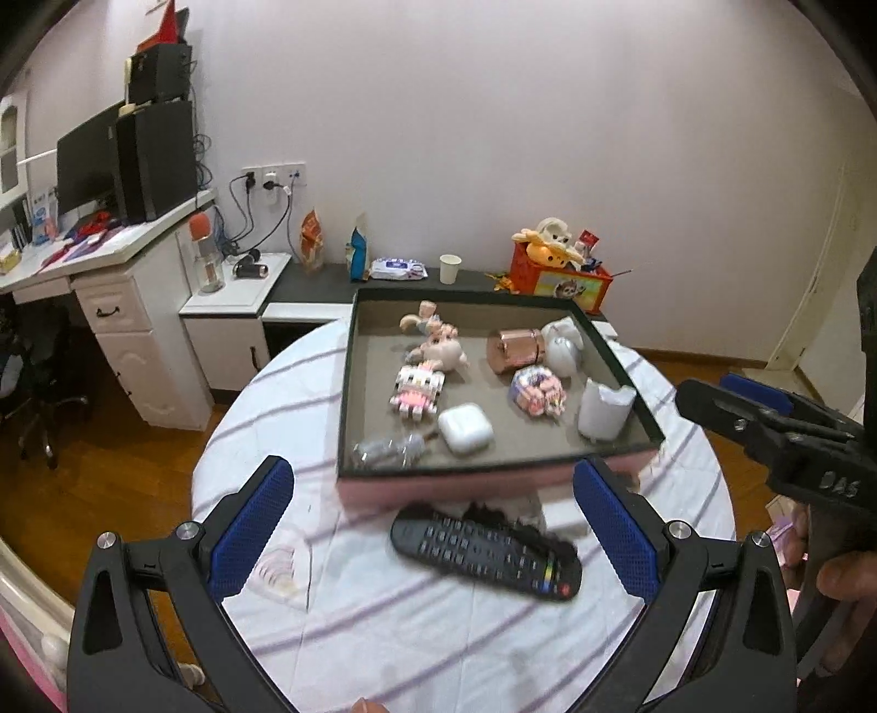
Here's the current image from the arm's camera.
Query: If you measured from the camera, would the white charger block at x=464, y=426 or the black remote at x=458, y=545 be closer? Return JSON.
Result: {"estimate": "black remote"}
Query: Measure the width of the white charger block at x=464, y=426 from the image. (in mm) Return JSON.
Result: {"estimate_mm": 42}
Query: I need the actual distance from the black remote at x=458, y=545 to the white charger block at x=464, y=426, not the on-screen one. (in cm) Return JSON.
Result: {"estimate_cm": 10.4}
